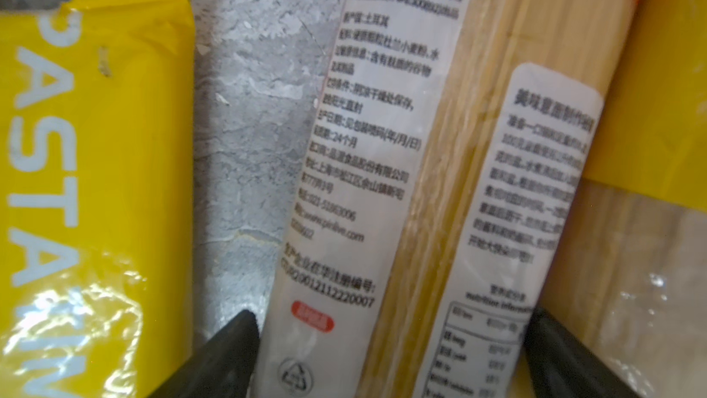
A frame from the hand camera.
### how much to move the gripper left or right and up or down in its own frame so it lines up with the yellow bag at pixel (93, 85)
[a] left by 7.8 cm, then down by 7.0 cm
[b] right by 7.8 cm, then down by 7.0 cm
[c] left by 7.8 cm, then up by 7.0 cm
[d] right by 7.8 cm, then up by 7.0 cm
c

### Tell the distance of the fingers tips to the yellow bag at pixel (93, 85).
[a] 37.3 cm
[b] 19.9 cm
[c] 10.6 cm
c

